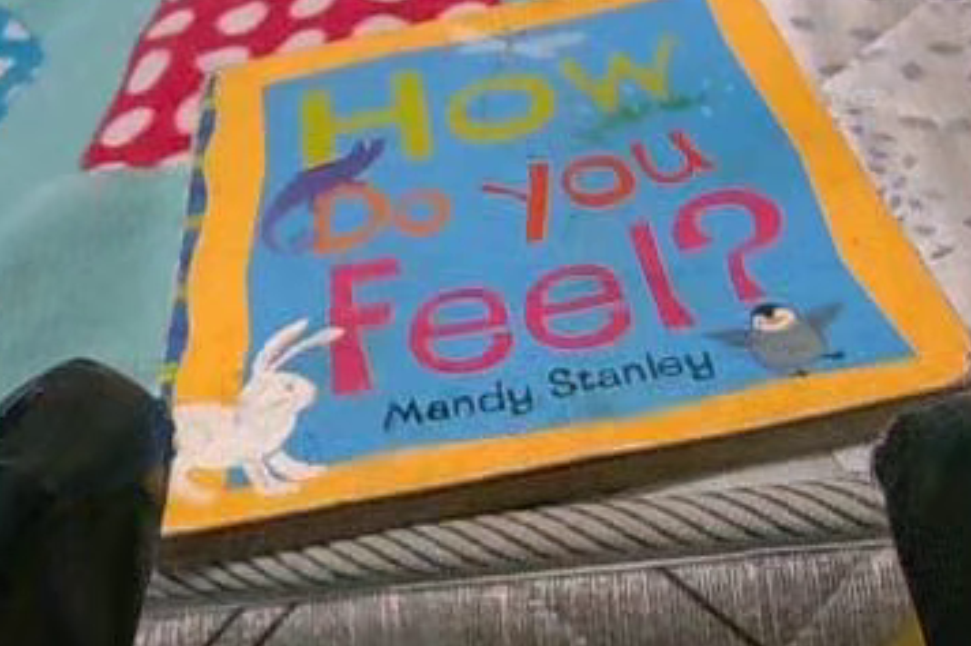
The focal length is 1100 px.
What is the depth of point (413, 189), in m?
0.282
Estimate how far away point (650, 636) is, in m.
0.201
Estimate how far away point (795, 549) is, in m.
0.195
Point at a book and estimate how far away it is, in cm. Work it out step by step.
Position in the image: (535, 246)
Edges: (184, 310), (859, 168)
Span in the image = √((859 - 184)² + (310 - 168)²) = 690 px
Real span ≈ 16.1 cm
Depth = focal length × real span / span in the image = 1100 × 16.1 / 690 = 25.7 cm
